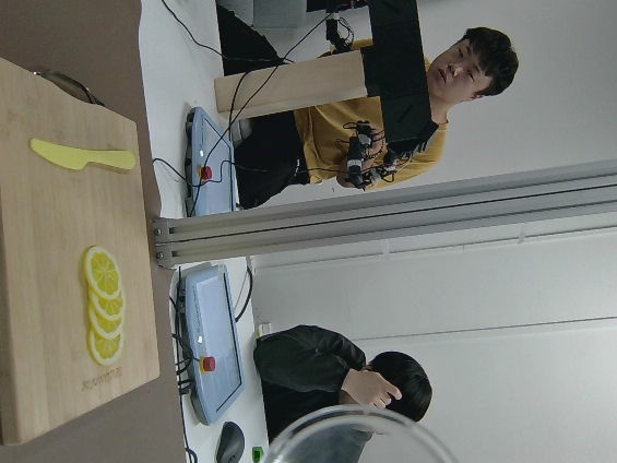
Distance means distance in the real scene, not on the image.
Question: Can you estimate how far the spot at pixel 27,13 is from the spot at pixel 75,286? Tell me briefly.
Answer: Somewhere around 11.0 in.

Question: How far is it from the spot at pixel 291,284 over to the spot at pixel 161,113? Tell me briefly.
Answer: roughly 67.8 in

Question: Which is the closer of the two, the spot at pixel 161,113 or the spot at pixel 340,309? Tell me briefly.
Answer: It looks like the spot at pixel 161,113 is nearer.

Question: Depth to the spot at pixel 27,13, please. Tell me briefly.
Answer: 19.9 in.

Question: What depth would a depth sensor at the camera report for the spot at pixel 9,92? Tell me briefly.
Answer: Around 17.4 in.

